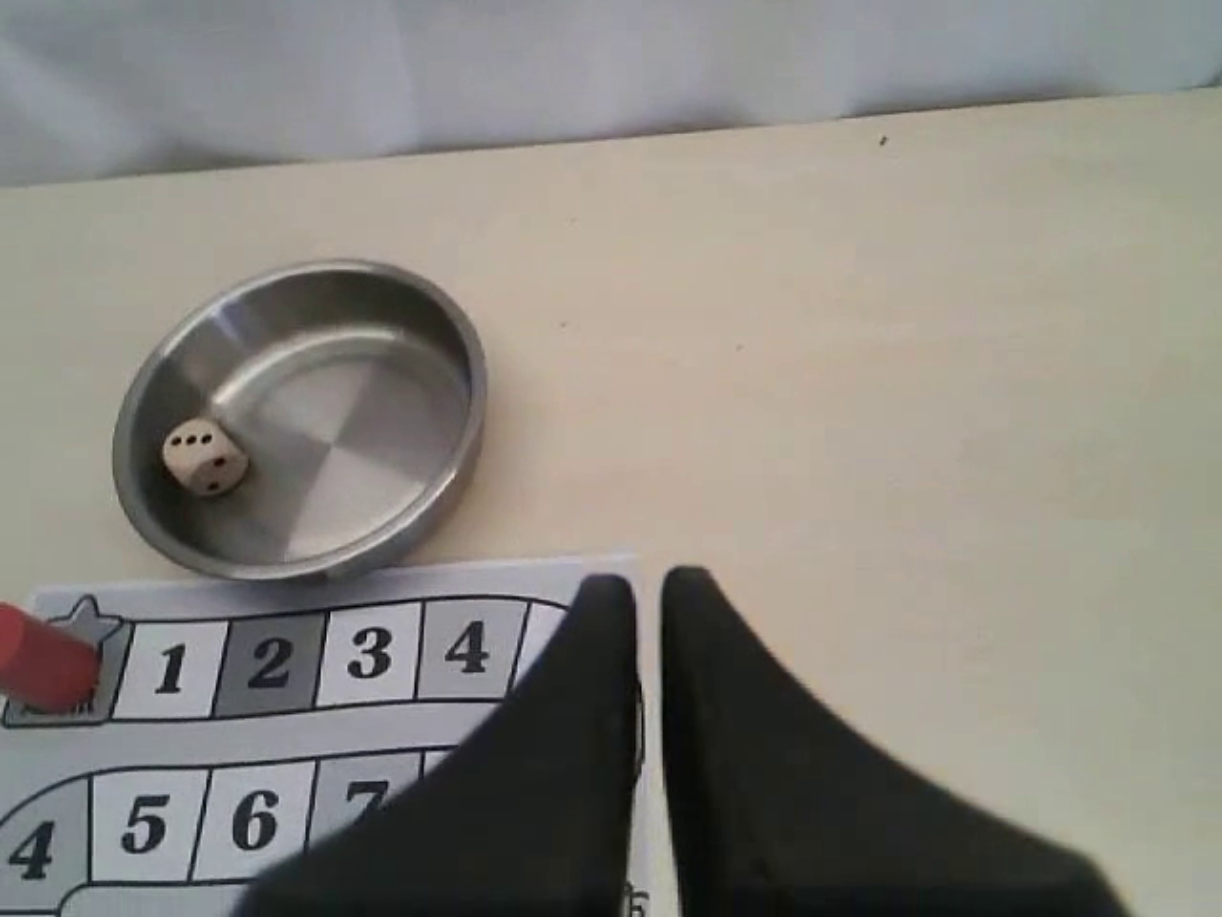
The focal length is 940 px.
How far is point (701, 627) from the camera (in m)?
0.10
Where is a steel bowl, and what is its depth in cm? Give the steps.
Pixel: (340, 371)
Opposite edges: (117, 420), (482, 420)
Size in the image = 482 − 117 = 365 px
True size ≈ 17.9 cm
Distance = focal length × true size / size in the image = 940 × 17.9 / 365 = 46.1 cm
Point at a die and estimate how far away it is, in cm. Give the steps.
Pixel: (201, 457)
Opposite edges: (174, 429), (233, 488)
Size in the image = √((233 − 174)² + (488 − 429)²) = 83 px
True size ≈ 4.0 cm
Distance = focal length × true size / size in the image = 940 × 4.0 / 83 = 45.3 cm
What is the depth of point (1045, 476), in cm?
43.5
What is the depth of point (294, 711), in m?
0.42
